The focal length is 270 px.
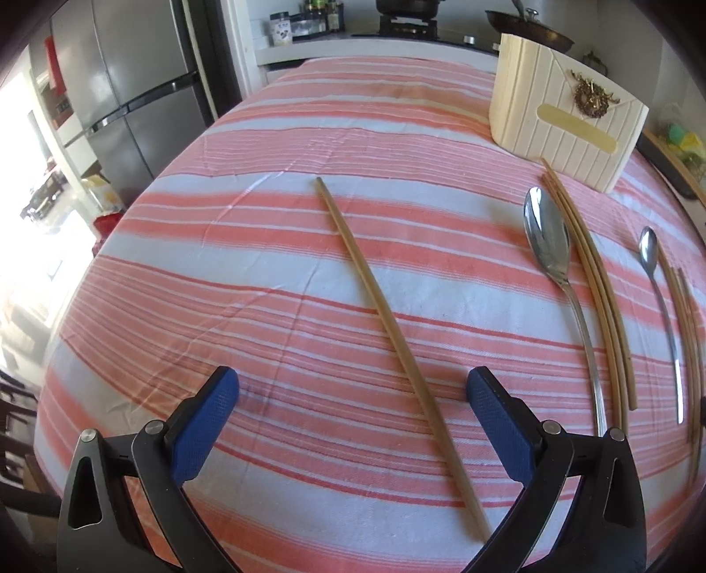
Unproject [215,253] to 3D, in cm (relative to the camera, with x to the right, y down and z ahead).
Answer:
(-8.4, -2.4, 15.5)

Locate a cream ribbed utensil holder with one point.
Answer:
(569, 118)

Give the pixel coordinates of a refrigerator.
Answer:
(127,83)

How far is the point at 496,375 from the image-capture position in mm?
108

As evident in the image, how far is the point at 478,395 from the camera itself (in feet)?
0.308

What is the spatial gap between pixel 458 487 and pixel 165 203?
28.5 cm

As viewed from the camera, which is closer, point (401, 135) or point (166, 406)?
point (166, 406)

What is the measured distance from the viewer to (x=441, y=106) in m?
0.267

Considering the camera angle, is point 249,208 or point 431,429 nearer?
point 431,429

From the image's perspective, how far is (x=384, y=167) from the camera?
7.61 inches

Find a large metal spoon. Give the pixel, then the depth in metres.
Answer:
(546, 238), 0.134 metres

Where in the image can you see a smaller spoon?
(651, 251)

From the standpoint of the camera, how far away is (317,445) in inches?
3.80

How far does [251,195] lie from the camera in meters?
0.184

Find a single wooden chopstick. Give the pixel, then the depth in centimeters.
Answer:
(384, 318), 12.7 centimeters

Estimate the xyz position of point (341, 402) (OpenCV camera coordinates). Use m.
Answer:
(-0.004, 0.046, 0.107)

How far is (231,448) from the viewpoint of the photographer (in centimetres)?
9.5

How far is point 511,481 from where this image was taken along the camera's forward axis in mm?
80

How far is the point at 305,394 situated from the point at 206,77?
848 millimetres

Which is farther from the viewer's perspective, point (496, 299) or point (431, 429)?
point (496, 299)

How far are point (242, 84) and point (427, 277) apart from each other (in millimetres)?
754

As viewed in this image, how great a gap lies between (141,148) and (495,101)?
3.904 feet
